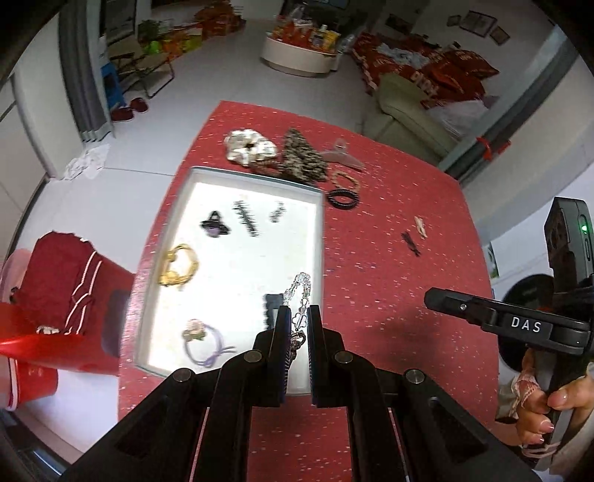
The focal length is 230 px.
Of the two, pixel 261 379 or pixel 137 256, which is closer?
pixel 261 379

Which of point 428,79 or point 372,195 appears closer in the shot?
point 372,195

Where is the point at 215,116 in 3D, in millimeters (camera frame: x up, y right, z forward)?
(301, -185, 416)

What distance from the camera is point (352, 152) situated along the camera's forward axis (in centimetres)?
48.3

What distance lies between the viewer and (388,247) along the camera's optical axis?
1.278 feet

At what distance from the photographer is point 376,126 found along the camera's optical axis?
1.127 m

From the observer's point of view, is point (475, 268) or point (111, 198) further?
point (111, 198)

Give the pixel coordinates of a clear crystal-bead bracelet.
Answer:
(299, 293)

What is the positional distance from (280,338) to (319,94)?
218.6 centimetres

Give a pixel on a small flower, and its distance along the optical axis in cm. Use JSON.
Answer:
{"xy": [204, 343], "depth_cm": 24.4}

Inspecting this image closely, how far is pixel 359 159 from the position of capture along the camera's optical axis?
0.478 m

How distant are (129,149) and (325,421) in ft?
4.826

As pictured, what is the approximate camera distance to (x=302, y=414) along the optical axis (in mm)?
238

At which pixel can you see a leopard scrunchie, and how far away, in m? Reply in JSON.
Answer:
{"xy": [303, 158], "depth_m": 0.377}

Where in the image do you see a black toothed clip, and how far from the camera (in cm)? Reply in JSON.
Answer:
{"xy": [247, 218], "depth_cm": 32.6}

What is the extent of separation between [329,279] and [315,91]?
2.062 metres

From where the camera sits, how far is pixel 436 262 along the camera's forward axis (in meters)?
0.417

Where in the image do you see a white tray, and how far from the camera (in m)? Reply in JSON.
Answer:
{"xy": [238, 178], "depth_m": 0.330}

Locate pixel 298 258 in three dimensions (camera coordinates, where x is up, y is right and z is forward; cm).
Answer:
(-0.8, -0.1, 32.5)

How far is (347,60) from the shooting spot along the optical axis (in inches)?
103.11

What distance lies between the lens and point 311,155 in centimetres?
37.8

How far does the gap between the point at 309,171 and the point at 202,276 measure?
240 mm

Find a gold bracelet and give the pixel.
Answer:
[178,265]
